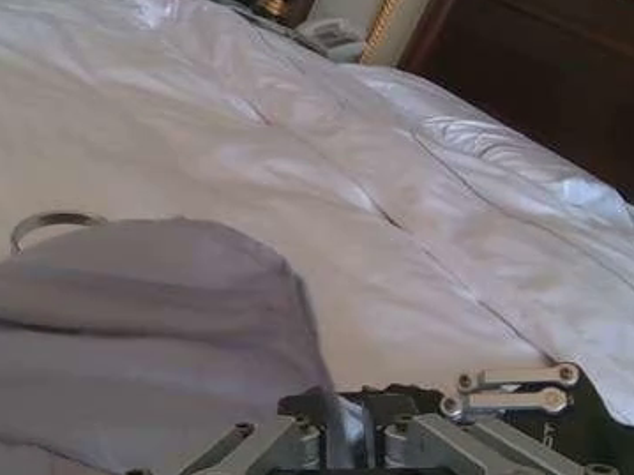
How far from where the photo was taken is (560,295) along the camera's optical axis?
0.733m

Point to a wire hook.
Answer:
[60,218]

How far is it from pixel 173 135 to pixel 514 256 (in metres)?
0.408

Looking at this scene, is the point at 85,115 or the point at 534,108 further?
the point at 534,108

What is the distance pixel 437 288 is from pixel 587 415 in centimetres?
39.6

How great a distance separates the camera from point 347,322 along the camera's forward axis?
556 millimetres

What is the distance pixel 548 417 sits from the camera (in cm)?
30.5

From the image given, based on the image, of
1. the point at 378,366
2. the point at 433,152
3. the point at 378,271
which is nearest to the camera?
the point at 378,366

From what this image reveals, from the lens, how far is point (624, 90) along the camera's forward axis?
1.742 metres

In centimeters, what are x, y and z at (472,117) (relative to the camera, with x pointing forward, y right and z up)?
(175.2, 38.9, 30.0)

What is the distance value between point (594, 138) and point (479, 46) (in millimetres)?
472

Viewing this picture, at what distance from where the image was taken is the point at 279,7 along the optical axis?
245.1 cm

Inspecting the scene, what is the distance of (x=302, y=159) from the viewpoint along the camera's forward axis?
0.861 metres

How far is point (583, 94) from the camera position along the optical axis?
181.7 centimetres

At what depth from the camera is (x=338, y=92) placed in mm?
1288

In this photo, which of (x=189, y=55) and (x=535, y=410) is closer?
(x=535, y=410)

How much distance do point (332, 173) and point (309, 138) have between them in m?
0.142

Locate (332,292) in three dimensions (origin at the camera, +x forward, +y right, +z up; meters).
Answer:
(0.586, 0.013, -0.046)
